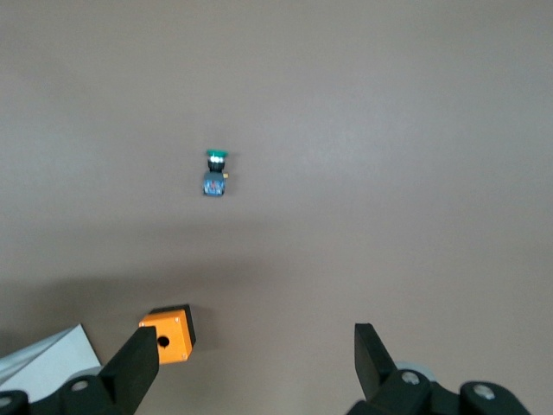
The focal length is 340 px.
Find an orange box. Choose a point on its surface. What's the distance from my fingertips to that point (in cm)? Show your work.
Where the fingertips would meet: at (256, 330), depth: about 16.4 cm
Orange box: at (171, 322), depth: about 57.0 cm
Forward = object depth - fingertip depth = 57.0 - 16.4 = 40.6 cm
Right of the fingertips: about -17.2 cm
Down from the fingertips: about 13.4 cm
Total distance = sqrt(forward^2 + right^2 + down^2) = sqrt(40.6^2 + (-17.2)^2 + 13.4^2) = 46.1 cm
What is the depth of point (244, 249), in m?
0.62
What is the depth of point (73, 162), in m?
0.60
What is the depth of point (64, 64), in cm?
58.5
